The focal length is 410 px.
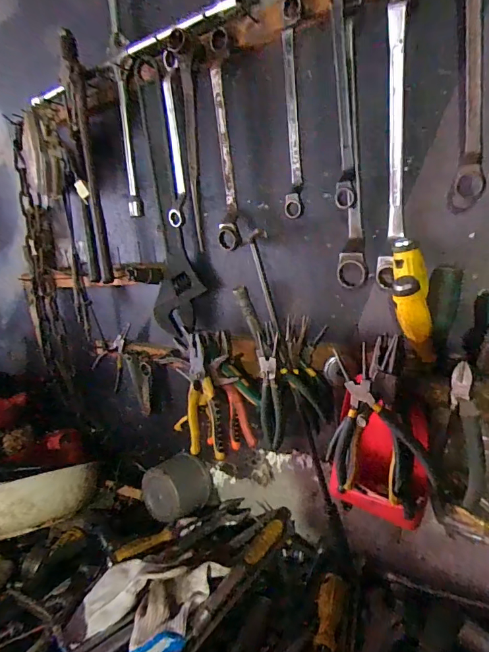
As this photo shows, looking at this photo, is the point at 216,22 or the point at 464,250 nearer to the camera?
the point at 464,250

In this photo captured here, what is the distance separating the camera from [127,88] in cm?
65.2

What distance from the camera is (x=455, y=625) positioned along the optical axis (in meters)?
0.536

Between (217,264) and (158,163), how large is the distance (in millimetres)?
187

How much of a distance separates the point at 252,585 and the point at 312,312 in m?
0.410

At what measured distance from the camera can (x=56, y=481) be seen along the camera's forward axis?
810 mm

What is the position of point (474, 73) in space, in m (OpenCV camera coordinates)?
(0.226, -0.249, 0.402)

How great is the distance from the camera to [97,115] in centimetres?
71.0

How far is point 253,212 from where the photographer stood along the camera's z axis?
24.70 inches

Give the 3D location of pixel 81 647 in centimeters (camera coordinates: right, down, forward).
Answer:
(-20.9, 41.2, 52.4)

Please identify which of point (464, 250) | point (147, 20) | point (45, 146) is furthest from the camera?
point (45, 146)

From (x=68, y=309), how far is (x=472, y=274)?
32.70 inches

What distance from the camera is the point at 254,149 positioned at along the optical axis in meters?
0.606

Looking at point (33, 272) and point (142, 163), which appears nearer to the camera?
point (142, 163)

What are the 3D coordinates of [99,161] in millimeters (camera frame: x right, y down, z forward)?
(-262, -298, 741)

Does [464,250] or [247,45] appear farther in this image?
[247,45]

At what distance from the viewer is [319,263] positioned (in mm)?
602

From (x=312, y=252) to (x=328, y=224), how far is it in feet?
0.153

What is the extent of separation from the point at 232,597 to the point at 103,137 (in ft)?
2.531

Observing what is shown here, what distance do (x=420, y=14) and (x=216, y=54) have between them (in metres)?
0.260

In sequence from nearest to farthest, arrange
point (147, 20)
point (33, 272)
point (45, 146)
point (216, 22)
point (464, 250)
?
point (464, 250), point (216, 22), point (147, 20), point (45, 146), point (33, 272)

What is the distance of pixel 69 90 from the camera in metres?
0.665

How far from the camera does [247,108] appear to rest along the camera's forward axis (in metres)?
0.585
